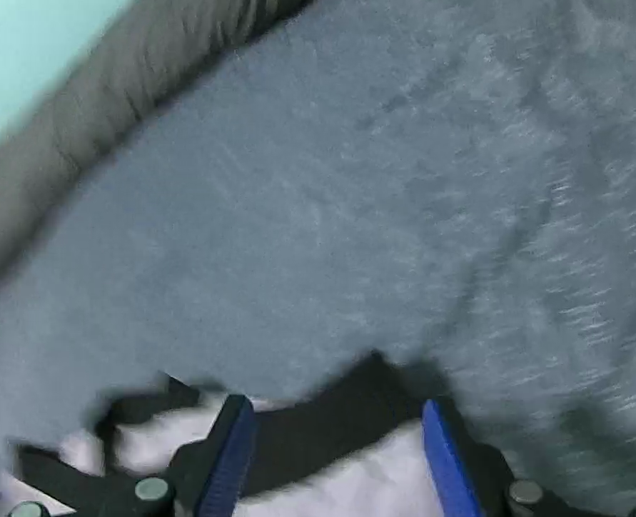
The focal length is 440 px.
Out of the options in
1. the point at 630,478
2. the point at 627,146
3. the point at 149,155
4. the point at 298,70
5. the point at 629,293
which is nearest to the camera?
the point at 630,478

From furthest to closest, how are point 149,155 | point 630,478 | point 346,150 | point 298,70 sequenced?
point 149,155 → point 298,70 → point 346,150 → point 630,478

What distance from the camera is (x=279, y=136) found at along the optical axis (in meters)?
0.430

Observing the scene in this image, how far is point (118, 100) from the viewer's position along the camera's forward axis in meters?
0.670

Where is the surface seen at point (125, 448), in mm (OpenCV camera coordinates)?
(-165, 157, 326)

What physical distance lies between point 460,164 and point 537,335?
0.424ft

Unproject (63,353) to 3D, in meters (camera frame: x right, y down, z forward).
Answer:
(-0.341, 0.120, 0.511)

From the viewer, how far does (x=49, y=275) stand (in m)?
0.682

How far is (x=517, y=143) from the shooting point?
25.4 cm

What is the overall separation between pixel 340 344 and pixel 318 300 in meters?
0.041

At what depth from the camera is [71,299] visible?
0.567m

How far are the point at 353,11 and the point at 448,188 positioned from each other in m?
0.338

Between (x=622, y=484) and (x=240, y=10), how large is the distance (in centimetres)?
66.8

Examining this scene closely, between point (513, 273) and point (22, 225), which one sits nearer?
point (513, 273)

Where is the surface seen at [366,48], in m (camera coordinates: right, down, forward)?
(0.048, -0.217, 0.419)

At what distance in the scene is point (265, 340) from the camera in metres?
0.306

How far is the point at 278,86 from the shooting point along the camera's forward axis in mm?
491

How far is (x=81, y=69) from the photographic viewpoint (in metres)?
0.724

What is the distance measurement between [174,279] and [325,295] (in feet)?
0.645

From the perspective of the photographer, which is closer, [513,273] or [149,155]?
[513,273]

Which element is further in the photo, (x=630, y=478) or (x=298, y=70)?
(x=298, y=70)

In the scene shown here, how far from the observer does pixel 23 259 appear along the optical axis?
0.871 metres

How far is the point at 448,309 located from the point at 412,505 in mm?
106
